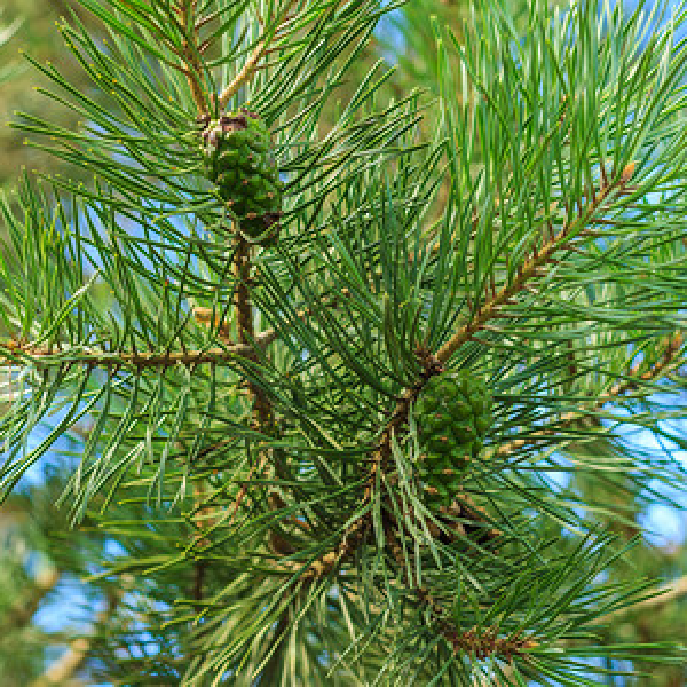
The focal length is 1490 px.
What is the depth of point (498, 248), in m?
0.469
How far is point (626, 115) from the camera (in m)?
0.469
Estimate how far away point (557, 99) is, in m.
0.475
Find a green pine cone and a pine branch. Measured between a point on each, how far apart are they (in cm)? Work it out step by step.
Green pine cone: at (246, 172), depth ≈ 47.4 cm
Pine branch: at (449, 351), depth ≈ 49.5 cm
Difference in the image plane ≈ 8.8 cm
Depth difference = 49.5 - 47.4 = 2.1 cm
Distance = sqrt(difference in the image plane^2 + depth difference^2) = sqrt(8.8^2 + 2.1^2) = 9.0 cm
